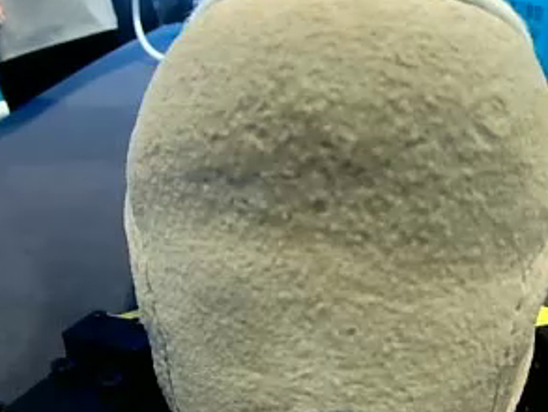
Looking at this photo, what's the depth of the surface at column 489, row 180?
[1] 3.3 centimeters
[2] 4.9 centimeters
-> 2
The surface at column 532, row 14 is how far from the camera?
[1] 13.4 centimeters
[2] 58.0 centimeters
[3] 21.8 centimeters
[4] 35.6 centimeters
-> 4
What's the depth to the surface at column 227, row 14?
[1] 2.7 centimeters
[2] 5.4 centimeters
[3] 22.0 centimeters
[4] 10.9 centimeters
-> 2
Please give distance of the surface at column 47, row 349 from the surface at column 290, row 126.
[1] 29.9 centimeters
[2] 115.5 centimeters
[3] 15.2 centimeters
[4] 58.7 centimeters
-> 3
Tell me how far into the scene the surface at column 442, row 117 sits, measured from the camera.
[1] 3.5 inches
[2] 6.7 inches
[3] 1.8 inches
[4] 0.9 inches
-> 3
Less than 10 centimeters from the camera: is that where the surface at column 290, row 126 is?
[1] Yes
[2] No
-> 1
